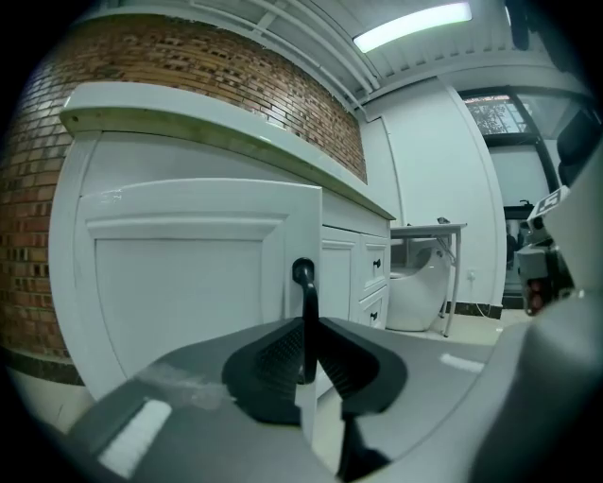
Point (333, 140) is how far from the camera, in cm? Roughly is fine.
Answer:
Approximately 123 centimetres
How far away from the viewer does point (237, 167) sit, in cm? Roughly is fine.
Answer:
Approximately 20 centimetres
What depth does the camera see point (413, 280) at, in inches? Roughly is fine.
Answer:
Approximately 31 inches
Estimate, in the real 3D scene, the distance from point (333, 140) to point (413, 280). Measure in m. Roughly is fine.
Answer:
Approximately 1.42 metres
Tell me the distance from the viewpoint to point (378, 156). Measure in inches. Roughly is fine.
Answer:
Approximately 65 inches
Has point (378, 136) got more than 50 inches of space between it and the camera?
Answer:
Yes
